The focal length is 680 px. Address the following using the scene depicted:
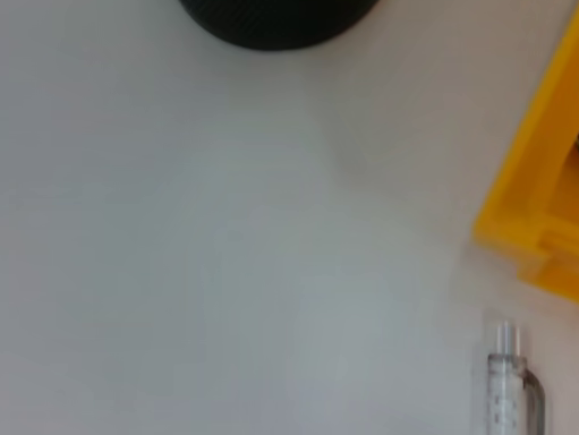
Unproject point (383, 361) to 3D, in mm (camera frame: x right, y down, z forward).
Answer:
(28, 43, 204)

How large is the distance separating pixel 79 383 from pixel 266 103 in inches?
4.20

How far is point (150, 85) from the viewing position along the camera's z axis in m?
0.235

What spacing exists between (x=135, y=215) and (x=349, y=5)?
96mm

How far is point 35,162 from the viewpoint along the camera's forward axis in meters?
0.233

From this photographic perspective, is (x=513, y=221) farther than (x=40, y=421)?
No

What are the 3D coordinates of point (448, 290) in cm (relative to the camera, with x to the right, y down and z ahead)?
(4.8, 2.2, 20.7)

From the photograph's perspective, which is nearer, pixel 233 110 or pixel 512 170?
pixel 512 170

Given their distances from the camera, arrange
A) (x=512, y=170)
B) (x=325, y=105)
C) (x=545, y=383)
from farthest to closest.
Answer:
(x=325, y=105), (x=545, y=383), (x=512, y=170)

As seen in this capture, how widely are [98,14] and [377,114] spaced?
104 mm

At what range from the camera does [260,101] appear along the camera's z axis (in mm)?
229

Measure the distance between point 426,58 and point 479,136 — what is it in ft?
0.104

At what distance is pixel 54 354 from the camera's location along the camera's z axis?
217mm

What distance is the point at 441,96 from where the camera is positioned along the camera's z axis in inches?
8.72

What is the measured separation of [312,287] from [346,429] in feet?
0.143

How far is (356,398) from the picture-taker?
0.663 feet

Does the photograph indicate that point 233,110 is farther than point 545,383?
Yes

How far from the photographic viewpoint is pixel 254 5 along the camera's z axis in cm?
20.7

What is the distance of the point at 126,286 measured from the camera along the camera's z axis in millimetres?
219

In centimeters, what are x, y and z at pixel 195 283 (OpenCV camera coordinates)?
(-3.0, 2.1, 21.7)

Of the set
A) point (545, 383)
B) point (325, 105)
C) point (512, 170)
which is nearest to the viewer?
point (512, 170)

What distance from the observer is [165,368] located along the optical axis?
0.211 meters

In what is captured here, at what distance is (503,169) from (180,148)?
122 millimetres
